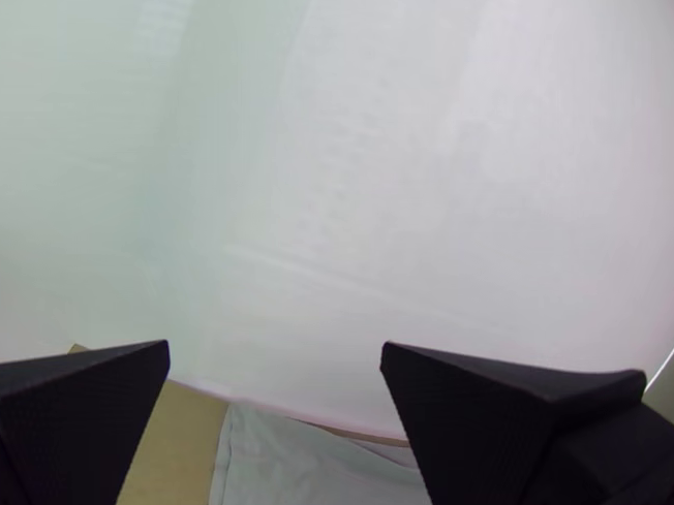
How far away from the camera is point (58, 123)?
0.315 metres

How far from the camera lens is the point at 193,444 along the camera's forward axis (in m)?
0.401

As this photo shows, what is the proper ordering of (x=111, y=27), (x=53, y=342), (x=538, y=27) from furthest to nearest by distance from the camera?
(x=53, y=342) → (x=538, y=27) → (x=111, y=27)

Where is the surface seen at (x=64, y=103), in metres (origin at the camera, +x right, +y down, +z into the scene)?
(-0.315, -0.185, 0.307)

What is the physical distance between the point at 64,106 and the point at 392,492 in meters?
0.703

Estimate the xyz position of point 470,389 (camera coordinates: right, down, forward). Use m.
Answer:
(0.029, 0.028, 0.067)

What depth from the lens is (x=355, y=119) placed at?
36.5 centimetres

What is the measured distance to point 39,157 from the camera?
326mm

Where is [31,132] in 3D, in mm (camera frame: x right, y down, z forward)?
(-378, -160, 311)

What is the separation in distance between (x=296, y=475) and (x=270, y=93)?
488mm

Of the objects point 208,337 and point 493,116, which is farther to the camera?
point 208,337

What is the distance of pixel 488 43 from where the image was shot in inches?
13.37

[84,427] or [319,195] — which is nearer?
[84,427]

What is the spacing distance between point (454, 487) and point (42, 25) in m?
0.543

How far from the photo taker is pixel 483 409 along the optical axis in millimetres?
63

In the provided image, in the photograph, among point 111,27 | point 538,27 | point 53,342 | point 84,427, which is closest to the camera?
point 84,427

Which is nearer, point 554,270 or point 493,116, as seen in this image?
point 493,116

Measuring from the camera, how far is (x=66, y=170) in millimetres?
341

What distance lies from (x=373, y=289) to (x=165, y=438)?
341 mm

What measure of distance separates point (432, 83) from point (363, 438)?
53.0 cm

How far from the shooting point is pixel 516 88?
14.33 inches

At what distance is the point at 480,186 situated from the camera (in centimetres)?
41.2

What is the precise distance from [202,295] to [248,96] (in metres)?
0.252
